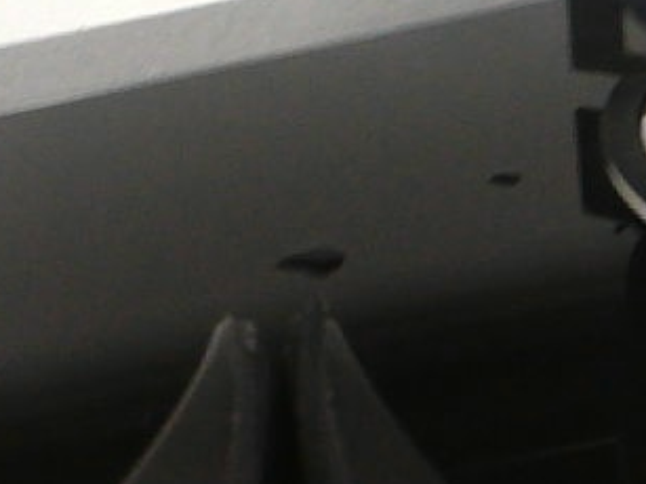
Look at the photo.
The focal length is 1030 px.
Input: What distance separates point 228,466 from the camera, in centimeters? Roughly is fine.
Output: The distance from the camera to point 228,466 is 8 cm.
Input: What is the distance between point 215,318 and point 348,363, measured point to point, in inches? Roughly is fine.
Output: The segment joining point 215,318 and point 348,363 has a length of 9 in.
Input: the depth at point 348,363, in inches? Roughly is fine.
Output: Along the camera's viewing axis, point 348,363 is 4 in out.
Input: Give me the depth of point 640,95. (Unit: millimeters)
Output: Point 640,95 has a depth from the camera of 367 mm.
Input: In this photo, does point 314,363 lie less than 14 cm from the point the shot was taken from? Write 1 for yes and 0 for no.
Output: 1
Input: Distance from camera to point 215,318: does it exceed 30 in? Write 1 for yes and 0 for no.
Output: 0
